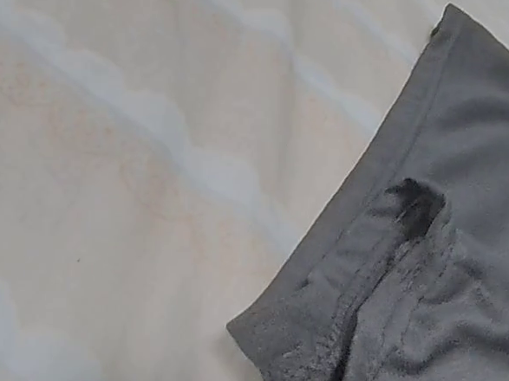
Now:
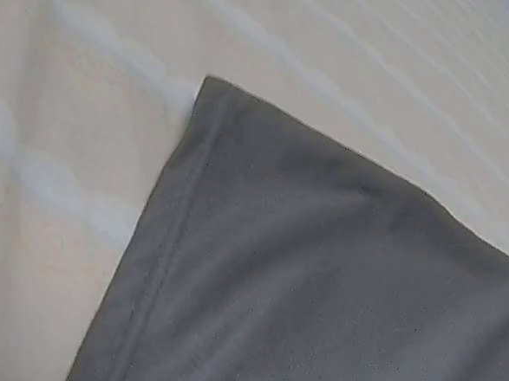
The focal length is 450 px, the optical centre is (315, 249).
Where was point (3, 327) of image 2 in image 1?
[287, 153]
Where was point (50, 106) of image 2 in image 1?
[309, 28]
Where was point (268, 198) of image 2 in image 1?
[469, 123]
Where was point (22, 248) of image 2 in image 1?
[299, 108]
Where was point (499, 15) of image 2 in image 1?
out of view
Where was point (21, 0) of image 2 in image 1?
out of view
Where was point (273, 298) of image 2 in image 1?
[478, 191]
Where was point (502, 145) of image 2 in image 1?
out of view
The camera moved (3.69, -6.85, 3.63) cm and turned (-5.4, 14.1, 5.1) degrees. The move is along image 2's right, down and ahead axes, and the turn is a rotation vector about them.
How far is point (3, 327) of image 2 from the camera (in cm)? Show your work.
In image 1: (287, 153)
Lens distortion: too large to triangulate
Estimated depth ~ 11.1 cm
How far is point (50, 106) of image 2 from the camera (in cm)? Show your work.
In image 1: (309, 28)
Lens distortion: too large to triangulate
Estimated depth ~ 14.7 cm
